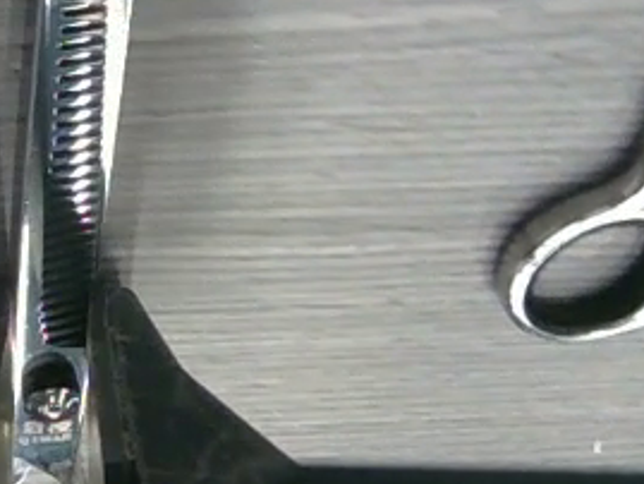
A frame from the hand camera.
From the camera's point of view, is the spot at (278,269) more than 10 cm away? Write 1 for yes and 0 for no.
1
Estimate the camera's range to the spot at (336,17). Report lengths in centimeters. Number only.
12.6
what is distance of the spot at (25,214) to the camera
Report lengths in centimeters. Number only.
13.4
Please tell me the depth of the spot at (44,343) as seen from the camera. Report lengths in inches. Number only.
5.7
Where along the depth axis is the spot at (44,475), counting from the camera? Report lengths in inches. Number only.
6.8
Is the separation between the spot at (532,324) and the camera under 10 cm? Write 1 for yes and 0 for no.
0
